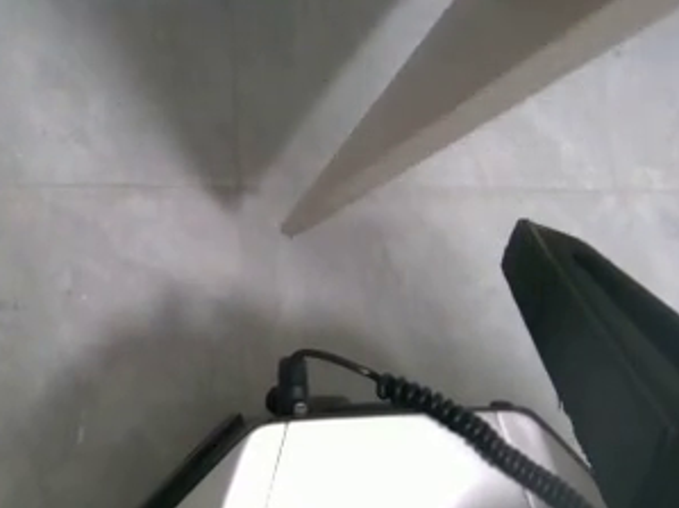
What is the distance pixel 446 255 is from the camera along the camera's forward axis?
0.934m

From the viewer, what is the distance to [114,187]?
2.644 feet

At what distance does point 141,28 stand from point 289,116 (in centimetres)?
20.1

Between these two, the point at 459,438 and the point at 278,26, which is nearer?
the point at 459,438

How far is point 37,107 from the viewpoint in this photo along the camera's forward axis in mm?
789

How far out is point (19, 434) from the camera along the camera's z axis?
72.7cm

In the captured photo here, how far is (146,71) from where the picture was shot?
2.759 ft

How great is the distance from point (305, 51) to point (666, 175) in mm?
497

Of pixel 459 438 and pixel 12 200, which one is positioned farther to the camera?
pixel 12 200

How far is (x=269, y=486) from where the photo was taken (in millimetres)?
561

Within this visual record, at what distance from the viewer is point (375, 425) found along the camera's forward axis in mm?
590

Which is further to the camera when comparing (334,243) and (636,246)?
(636,246)

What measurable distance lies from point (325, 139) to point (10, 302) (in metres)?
0.412

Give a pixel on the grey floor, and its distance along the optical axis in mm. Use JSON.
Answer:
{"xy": [139, 159], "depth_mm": 821}

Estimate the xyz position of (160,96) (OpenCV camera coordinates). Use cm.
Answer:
(-20.8, -18.2, 84.2)

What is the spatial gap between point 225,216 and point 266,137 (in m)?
0.109

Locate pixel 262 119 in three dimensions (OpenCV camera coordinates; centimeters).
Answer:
(-9.4, -15.9, 88.3)

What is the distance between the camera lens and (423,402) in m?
0.609
